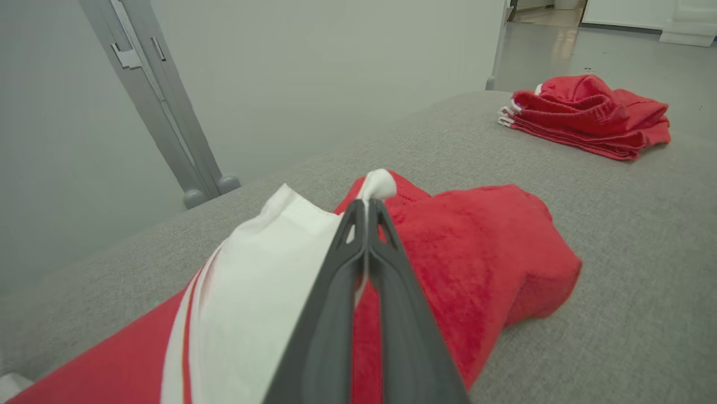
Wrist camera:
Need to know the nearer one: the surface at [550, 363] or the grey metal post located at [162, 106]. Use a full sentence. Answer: In the depth comparison of the surface at [550, 363] and the grey metal post located at [162, 106], the closer one is the surface at [550, 363].
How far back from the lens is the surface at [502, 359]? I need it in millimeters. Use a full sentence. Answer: From where the picture was taken, the surface at [502, 359] is about 136 millimetres away.
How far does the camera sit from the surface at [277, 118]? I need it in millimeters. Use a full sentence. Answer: The distance between the lens and the surface at [277, 118] is 578 millimetres.
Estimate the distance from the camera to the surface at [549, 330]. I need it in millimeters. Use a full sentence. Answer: The range from the camera to the surface at [549, 330] is 146 millimetres.
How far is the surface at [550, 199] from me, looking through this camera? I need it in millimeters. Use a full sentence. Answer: The distance from the camera to the surface at [550, 199] comes out to 231 millimetres.
